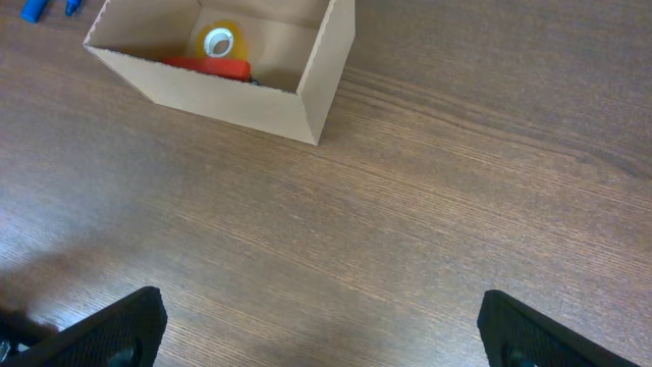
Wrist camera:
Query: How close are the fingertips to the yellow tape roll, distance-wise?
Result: Approximately 0.34 meters.
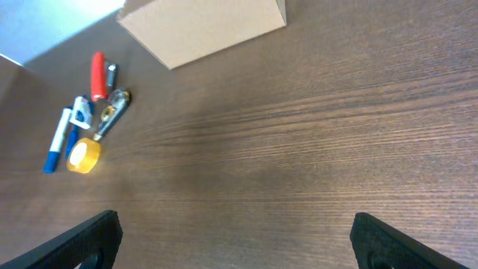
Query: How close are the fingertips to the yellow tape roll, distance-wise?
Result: Approximately 0.37 meters.
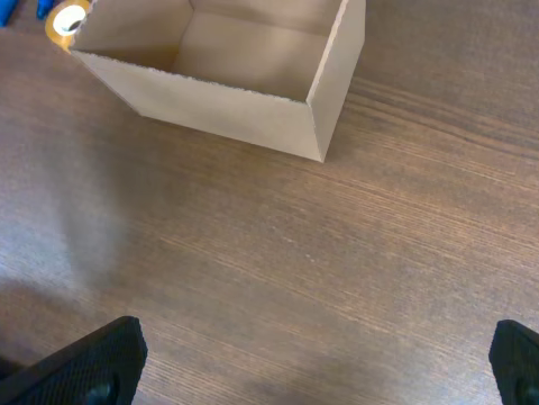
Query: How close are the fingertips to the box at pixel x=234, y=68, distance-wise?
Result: Approximately 0.33 meters.
